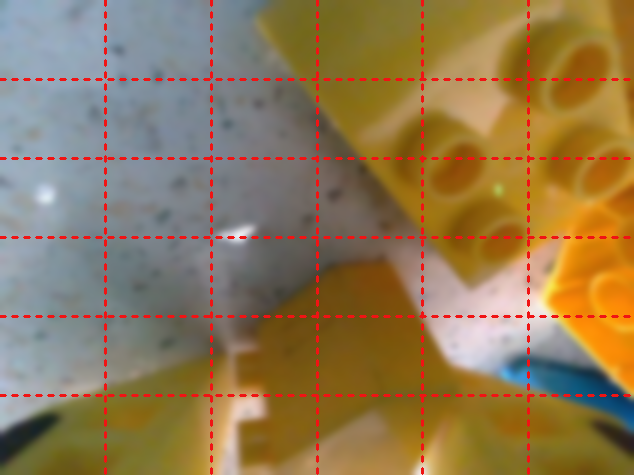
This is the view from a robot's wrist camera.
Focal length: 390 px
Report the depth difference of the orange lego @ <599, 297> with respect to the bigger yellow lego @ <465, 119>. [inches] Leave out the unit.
1.6
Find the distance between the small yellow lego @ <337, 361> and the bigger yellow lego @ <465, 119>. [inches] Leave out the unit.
1.7
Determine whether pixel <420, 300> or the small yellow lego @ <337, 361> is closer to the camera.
small yellow lego @ <337, 361>
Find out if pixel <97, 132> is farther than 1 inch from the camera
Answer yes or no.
yes
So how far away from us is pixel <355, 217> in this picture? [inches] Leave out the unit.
3.0
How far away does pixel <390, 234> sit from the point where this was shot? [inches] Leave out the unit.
3.1
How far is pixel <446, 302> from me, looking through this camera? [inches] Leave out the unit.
3.8
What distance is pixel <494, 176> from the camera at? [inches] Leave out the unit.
2.1
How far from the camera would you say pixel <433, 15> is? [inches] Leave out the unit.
1.6
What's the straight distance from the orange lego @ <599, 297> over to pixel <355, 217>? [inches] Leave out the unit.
2.5
